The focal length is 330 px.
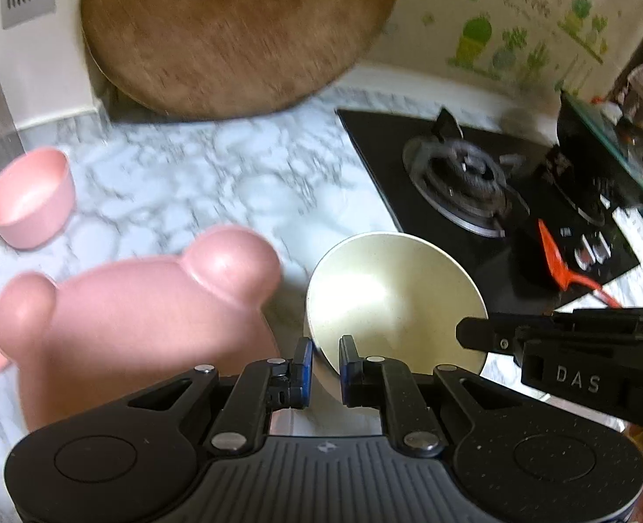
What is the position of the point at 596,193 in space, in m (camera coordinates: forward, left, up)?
(0.510, -0.593, 0.150)

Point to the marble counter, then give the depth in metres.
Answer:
(224, 180), 0.363 metres

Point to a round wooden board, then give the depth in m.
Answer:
(236, 39), 0.320 m

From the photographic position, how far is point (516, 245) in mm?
413

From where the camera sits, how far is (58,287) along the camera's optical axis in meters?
0.186

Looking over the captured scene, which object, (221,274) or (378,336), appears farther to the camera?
(221,274)

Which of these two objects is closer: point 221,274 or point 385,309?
point 385,309

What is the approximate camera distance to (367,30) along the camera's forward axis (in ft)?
1.199

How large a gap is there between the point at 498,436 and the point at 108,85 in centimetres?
52.4

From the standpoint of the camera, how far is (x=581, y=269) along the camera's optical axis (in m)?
0.420

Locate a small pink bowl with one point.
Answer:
(29, 198)

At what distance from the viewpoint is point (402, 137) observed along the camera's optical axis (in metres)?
0.495

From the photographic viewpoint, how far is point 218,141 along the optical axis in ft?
1.313

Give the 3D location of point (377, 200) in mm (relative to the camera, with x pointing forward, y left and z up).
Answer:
(402, -69, 76)

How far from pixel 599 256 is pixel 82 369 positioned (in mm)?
734

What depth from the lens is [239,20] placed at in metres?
0.299

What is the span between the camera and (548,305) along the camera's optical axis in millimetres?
367

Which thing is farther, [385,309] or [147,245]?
[147,245]

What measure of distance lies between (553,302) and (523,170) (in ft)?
1.079

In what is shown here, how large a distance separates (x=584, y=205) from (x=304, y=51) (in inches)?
25.84

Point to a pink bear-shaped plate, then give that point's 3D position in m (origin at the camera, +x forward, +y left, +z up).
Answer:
(132, 306), at (0.217, 0.143, -0.034)
